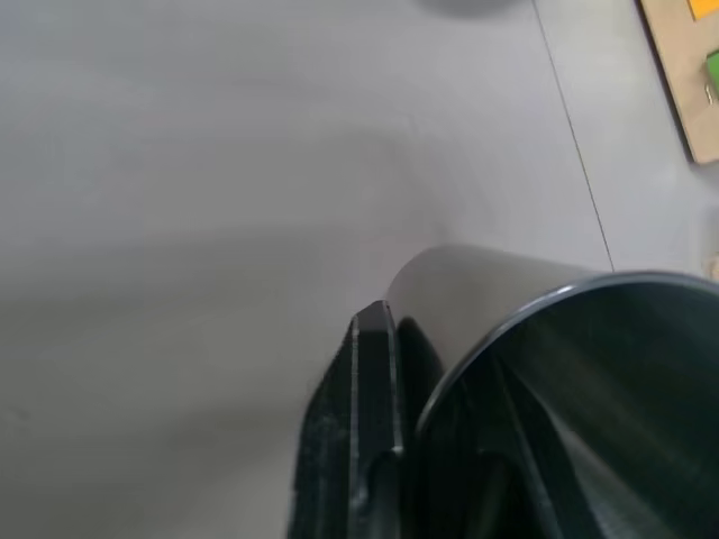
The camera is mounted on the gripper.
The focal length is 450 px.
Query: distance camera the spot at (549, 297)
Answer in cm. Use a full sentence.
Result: Measured from the camera, the spot at (549, 297) is 6.4 cm away.
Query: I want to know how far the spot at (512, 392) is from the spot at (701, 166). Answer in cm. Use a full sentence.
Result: Between the spot at (512, 392) and the spot at (701, 166), the distance is 34.9 cm.
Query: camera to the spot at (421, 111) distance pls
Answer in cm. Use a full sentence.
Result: In this image, the depth of the spot at (421, 111) is roughly 18.4 cm.
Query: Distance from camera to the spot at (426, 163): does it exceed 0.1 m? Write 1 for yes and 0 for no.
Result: 1
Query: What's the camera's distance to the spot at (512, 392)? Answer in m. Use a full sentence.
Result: The camera is separated from the spot at (512, 392) by 0.063 m.
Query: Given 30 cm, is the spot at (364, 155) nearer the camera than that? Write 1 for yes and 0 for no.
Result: 1
